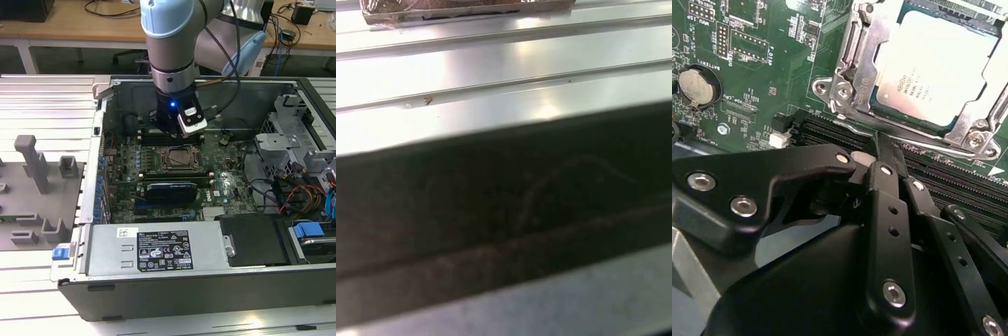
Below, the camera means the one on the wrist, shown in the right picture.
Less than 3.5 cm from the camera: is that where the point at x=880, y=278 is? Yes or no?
no
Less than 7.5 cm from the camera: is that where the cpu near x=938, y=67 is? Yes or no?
no
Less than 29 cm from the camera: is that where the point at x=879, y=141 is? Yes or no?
yes
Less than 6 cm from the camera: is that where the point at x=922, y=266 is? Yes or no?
no
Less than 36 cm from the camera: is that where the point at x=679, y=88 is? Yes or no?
yes
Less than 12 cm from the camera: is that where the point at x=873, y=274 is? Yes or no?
yes
